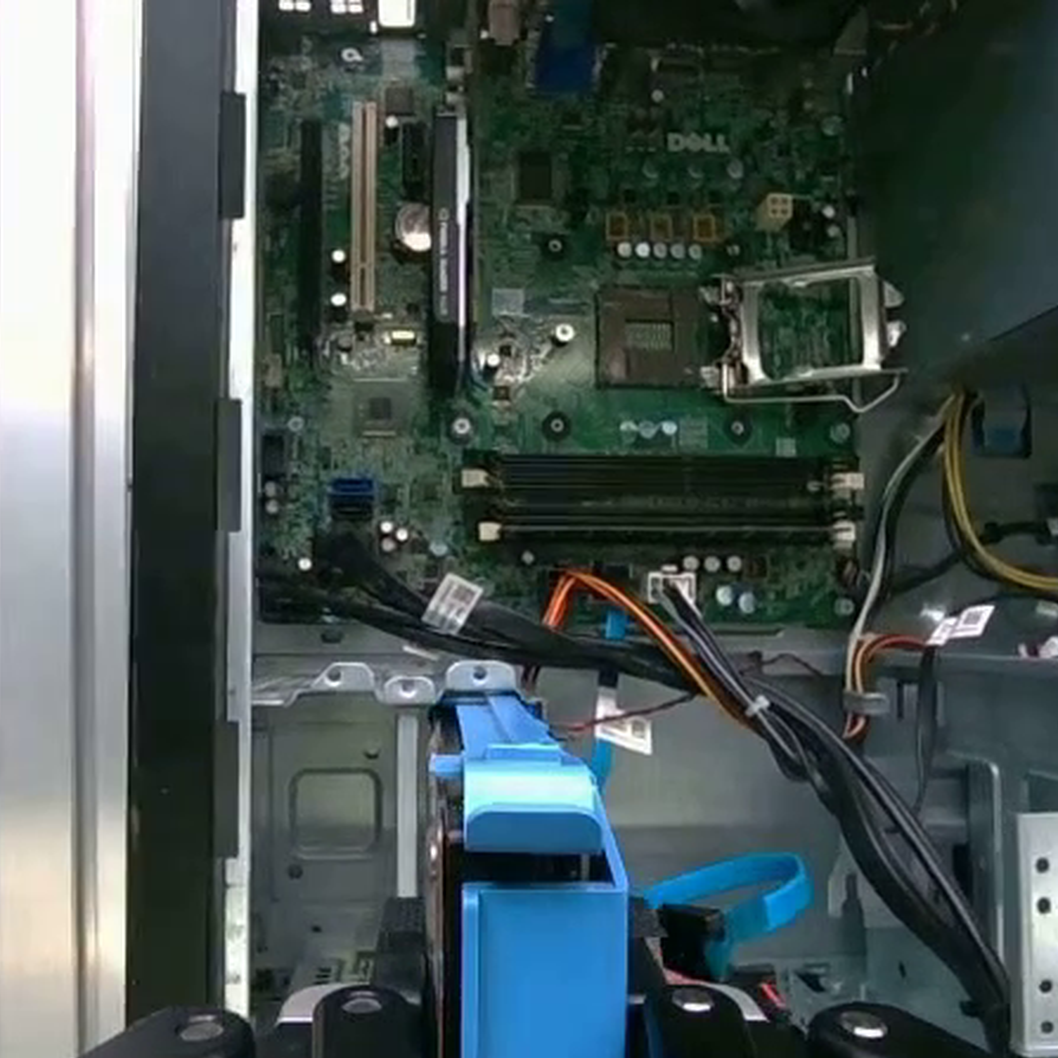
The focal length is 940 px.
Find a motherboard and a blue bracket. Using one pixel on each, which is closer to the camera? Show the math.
Motherboard: pixel (510, 214), depth ~ 38.6 cm
Blue bracket: pixel (545, 945), depth ~ 11.6 cm
Depths: 11.6 < 38.6
Closer: blue bracket
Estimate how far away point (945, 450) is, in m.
0.370
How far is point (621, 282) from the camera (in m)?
0.386
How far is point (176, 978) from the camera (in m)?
0.210
